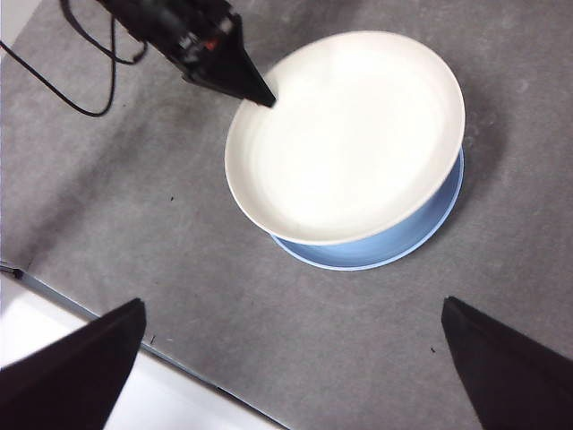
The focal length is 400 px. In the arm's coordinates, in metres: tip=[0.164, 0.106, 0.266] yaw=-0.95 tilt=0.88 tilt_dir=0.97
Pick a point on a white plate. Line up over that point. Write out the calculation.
White plate: at (349, 134)
Spot straight below the gripper: (406, 370)
Error right in the picture ≈ -0.022 m
Error up in the picture ≈ 0.198 m
Picture right, in the arm's axes = (cos(yaw), sin(yaw)) = (cos(-0.95), sin(-0.95)) = (0.582, -0.813)
Picture up, in the arm's axes = (-sin(yaw), cos(yaw)) = (0.813, 0.582)
Move = error right * picture right + error up * picture up = -0.022 * (0.582, -0.813) + 0.198 * (0.813, 0.582) = (0.148, 0.133) m
Target = tip + move = (0.164, 0.106) + (0.148, 0.133) = (0.312, 0.239) m
Distance to move = sqrt(0.148^2 + 0.133^2) = 0.199 m
Lined up to begin with (within 0.02 m)? 0.199 >= 0.02, so no
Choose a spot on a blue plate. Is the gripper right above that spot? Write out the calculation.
Blue plate: at (358, 255)
Spot straight below the gripper: (406, 370)
Error right in the picture ≈ -0.030 m
Error up in the picture ≈ 0.096 m
Picture right, in the arm's axes = (cos(yaw), sin(yaw)) = (cos(-0.95), sin(-0.95)) = (0.582, -0.813)
Picture up, in the arm's axes = (-sin(yaw), cos(yaw)) = (0.813, 0.582)
Move = error right * picture right + error up * picture up = -0.030 * (0.582, -0.813) + 0.096 * (0.813, 0.582) = (0.061, 0.080) m
Target = tip + move = (0.164, 0.106) + (0.061, 0.080) = (0.225, 0.186) m
Distance to move = sqrt(0.061^2 + 0.080^2) = 0.101 m
Lined up (within 0.02 m)? 0.101 >= 0.02, so no
